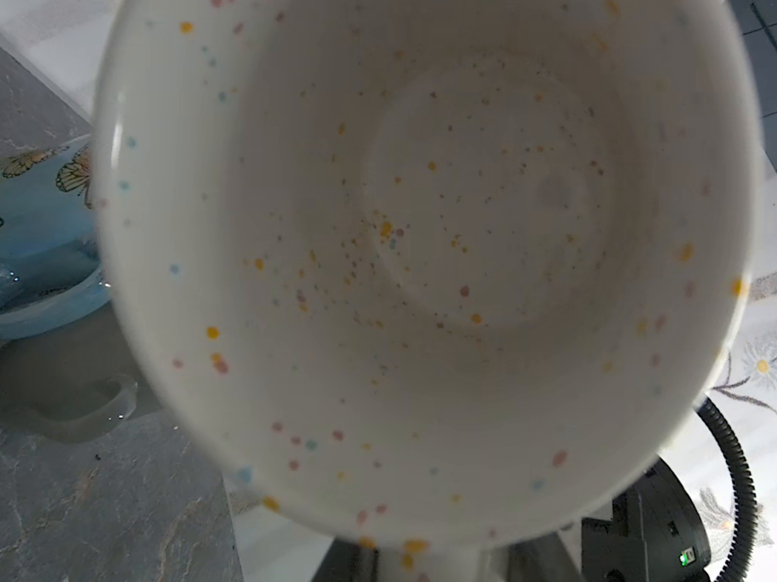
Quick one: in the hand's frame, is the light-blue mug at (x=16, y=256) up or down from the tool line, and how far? Down by 1.8 in.
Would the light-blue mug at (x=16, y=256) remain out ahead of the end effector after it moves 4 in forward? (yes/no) Yes.
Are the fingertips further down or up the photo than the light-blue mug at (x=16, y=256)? Down.
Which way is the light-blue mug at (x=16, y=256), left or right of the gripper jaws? Left.
